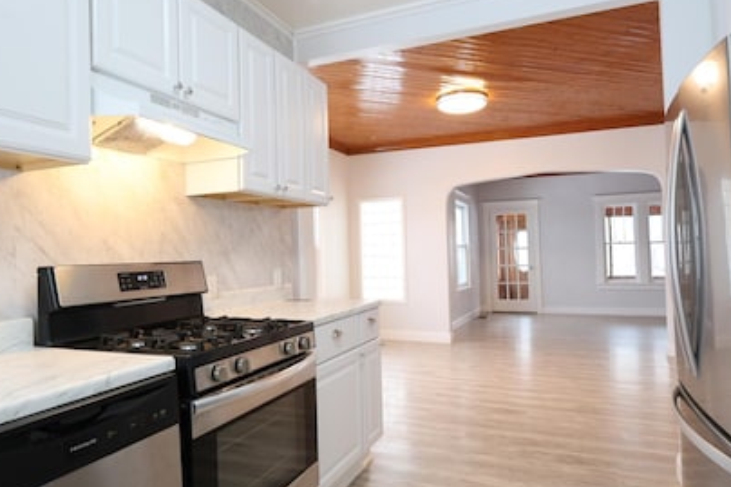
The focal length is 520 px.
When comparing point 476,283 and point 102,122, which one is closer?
point 102,122

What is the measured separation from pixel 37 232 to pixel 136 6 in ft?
2.79

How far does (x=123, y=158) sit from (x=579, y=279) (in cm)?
874

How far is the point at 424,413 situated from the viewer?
388 centimetres

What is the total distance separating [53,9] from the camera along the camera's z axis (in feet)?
4.81

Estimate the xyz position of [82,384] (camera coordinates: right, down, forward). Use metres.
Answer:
(-0.65, 0.32, 1.16)

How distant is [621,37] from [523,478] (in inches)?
110

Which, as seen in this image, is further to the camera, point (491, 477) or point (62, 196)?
point (491, 477)

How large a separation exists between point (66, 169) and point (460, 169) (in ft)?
17.1

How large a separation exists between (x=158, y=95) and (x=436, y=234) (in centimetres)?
512

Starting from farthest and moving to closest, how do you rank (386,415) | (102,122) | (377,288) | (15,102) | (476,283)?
(476,283), (377,288), (386,415), (102,122), (15,102)

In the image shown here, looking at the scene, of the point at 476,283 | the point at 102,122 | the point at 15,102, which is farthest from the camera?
the point at 476,283

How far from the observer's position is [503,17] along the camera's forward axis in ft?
9.25

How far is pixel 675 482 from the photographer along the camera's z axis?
106 inches

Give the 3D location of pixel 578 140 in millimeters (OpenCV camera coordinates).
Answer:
(2431, -1184, 6030)

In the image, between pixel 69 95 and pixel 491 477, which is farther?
pixel 491 477

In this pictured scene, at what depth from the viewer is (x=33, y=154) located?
1.43m

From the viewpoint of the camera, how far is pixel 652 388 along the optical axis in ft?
14.5

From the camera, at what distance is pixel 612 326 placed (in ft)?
25.6

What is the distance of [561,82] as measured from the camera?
14.2ft

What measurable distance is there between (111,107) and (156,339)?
771 mm

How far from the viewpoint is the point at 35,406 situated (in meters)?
1.06

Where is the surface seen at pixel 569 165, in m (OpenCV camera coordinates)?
(2.33, -0.89, 6.03)
